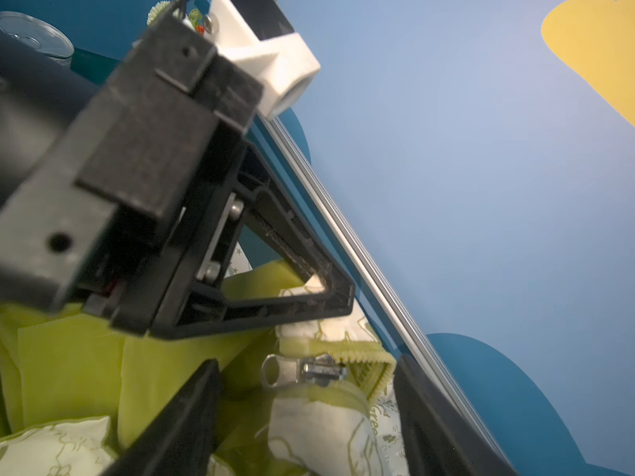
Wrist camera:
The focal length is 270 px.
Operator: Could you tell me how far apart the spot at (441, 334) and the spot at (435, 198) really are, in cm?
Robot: 25 centimetres.
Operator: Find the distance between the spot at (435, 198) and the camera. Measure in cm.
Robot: 51 centimetres.
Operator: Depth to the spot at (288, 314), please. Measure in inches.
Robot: 4 inches.
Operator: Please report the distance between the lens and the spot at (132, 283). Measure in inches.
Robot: 3 inches.
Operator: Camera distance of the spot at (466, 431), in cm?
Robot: 7 centimetres.
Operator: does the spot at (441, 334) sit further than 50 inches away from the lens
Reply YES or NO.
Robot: NO.
